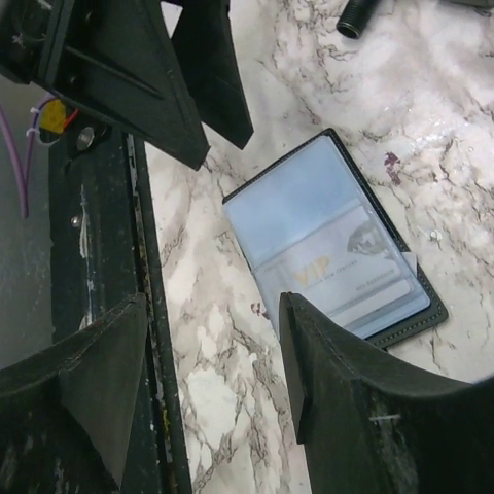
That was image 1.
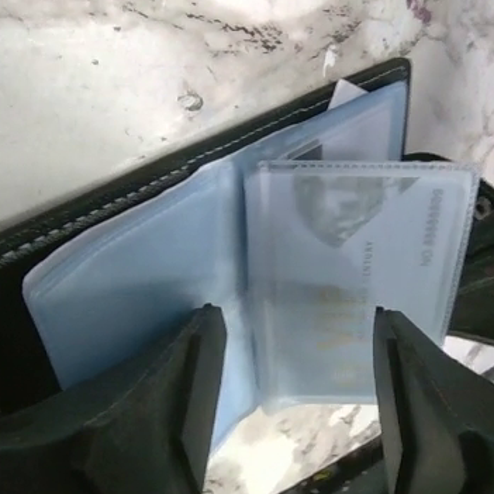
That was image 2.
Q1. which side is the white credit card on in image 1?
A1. right

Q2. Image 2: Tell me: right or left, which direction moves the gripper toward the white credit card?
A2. right

